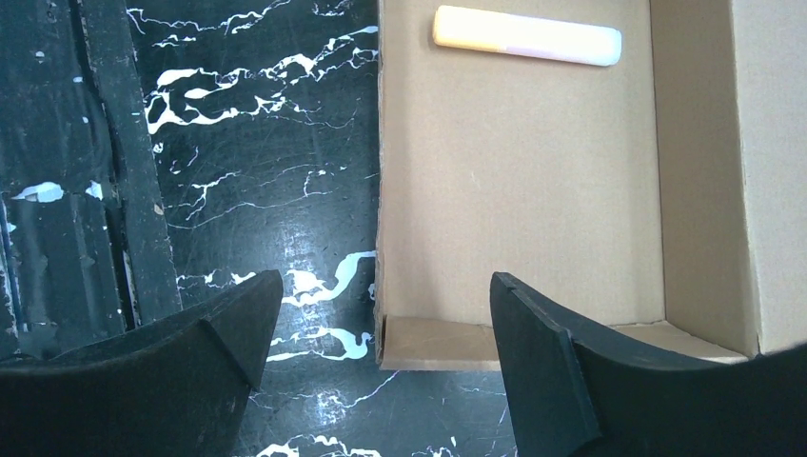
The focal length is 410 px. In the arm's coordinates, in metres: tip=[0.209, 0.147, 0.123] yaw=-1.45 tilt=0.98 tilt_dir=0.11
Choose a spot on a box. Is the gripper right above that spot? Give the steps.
Box: at (606, 181)
Where the gripper would land: (385, 279)
Error right in the picture: about 0.141 m
Error up in the picture: about 0.061 m
Picture right, in the arm's axes = (cos(yaw), sin(yaw)) = (cos(-1.45), sin(-1.45)) = (0.121, -0.993)
Picture up, in the arm's axes = (-sin(yaw), cos(yaw)) = (0.993, 0.121)
Move = error right * picture right + error up * picture up = 0.141 * (0.121, -0.993) + 0.061 * (0.993, 0.121) = (0.078, -0.133) m
New position = tip + move = (0.209, 0.147) + (0.078, -0.133) = (0.287, 0.014) m
Length of the move = sqrt(0.078^2 + (-0.133)^2) = 0.154 m
Lined up (within 0.02 m)? 0.154 >= 0.02, so no
